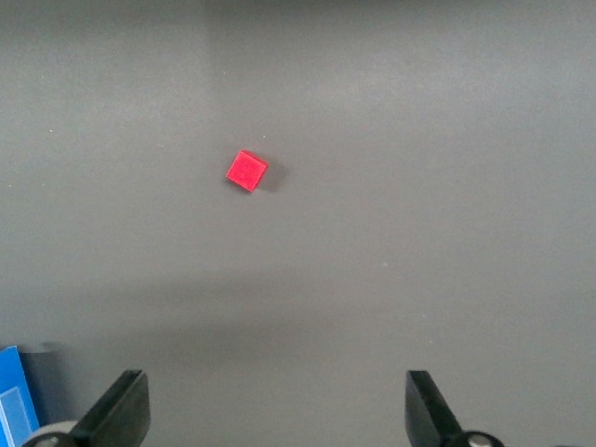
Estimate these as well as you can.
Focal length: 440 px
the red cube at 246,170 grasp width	37 millimetres
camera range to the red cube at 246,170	512 millimetres
